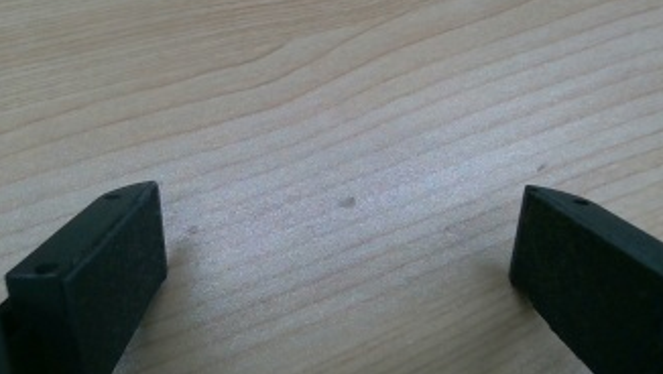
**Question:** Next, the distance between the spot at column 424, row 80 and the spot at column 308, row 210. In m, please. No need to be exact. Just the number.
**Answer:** 0.06

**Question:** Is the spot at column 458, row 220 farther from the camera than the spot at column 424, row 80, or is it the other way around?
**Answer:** spot at column 424, row 80

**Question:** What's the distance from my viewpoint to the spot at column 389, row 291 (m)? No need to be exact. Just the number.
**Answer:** 0.11

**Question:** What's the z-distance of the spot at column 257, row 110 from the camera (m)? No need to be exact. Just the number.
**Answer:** 0.13

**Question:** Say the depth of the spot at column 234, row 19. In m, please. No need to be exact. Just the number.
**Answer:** 0.15

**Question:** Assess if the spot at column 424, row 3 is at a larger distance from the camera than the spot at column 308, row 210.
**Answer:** Yes.

